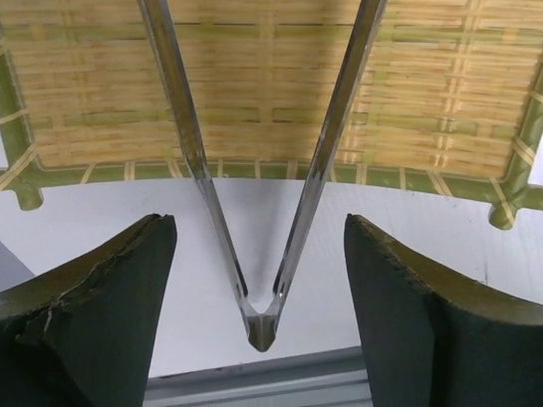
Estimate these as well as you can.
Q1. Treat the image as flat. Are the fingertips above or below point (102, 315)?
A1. above

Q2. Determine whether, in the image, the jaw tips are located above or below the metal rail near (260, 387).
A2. above

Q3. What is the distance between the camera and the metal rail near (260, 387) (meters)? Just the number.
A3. 0.323

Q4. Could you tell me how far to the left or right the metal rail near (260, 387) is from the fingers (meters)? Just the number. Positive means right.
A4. 0.002

